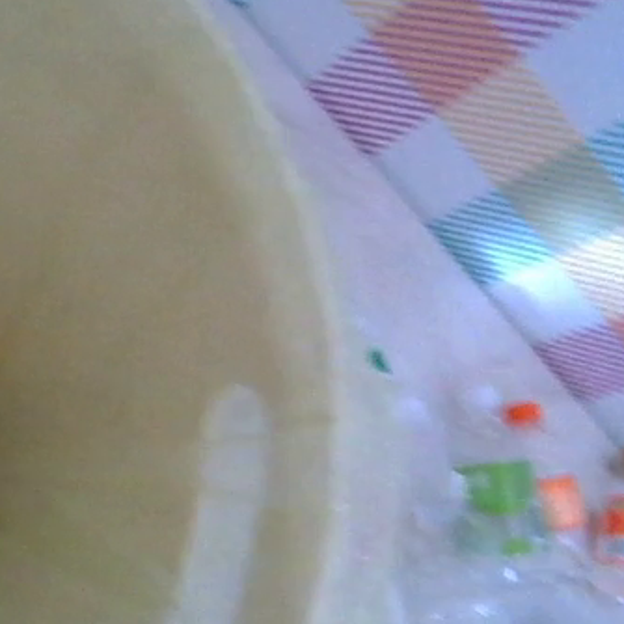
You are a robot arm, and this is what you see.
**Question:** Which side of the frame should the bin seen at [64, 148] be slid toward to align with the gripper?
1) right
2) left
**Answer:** 1

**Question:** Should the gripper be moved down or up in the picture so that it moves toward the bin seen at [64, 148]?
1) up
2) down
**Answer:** 1

